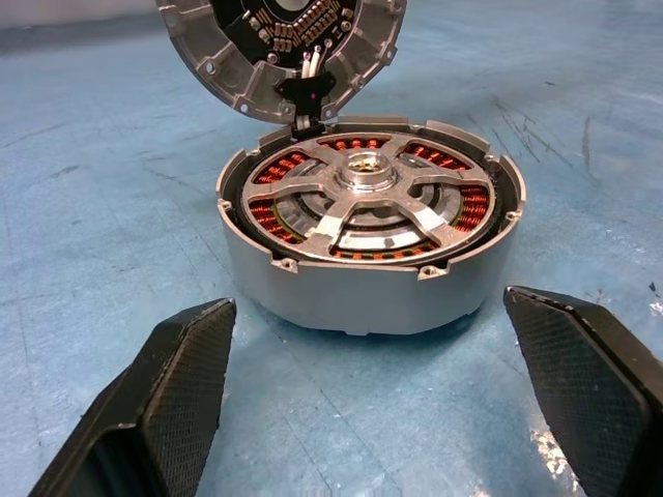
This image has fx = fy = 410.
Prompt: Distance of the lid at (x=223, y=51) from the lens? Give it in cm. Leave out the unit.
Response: 13.9

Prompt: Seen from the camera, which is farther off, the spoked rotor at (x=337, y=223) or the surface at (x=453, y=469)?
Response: spoked rotor at (x=337, y=223)

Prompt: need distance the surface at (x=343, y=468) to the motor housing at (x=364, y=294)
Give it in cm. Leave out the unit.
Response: 4.2

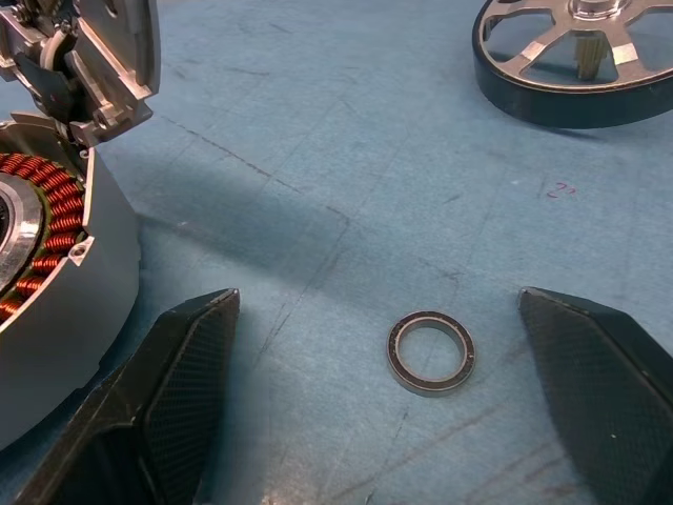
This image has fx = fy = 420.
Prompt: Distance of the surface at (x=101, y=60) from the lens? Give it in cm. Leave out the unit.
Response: 8.7

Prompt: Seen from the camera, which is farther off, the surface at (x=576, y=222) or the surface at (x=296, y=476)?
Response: surface at (x=576, y=222)

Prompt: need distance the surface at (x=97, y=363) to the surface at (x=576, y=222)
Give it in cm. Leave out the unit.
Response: 13.2

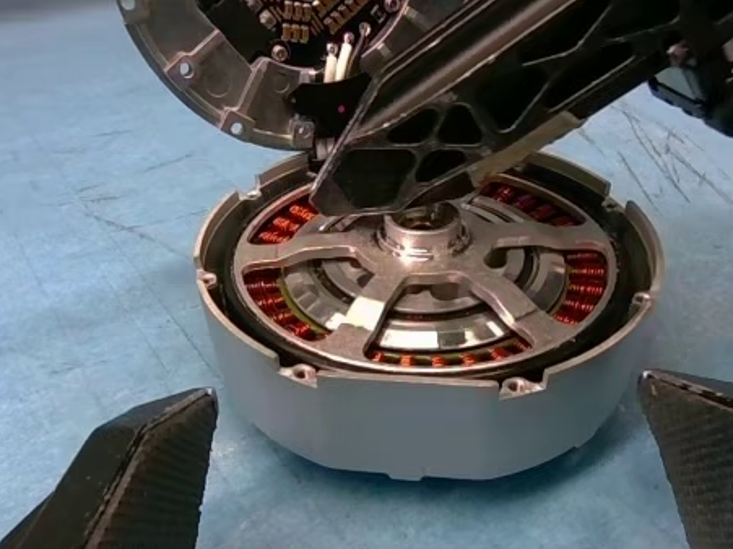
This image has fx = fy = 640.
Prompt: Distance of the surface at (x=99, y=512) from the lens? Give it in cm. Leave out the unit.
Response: 6.7

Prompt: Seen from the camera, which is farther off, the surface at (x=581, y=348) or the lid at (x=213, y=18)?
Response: lid at (x=213, y=18)

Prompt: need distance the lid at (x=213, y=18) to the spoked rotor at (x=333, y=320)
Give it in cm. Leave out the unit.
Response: 7.3

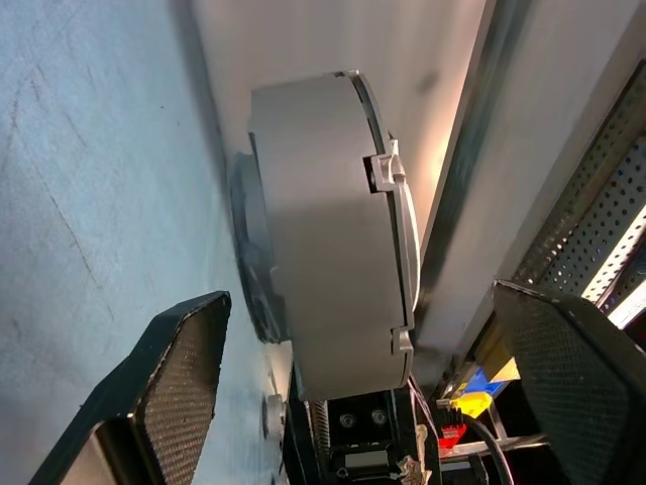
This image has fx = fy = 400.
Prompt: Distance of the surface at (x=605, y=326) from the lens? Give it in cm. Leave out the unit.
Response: 7.1

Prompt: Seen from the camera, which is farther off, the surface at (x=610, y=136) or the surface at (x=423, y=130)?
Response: surface at (x=423, y=130)

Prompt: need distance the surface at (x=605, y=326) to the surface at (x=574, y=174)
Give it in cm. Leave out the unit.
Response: 74.2

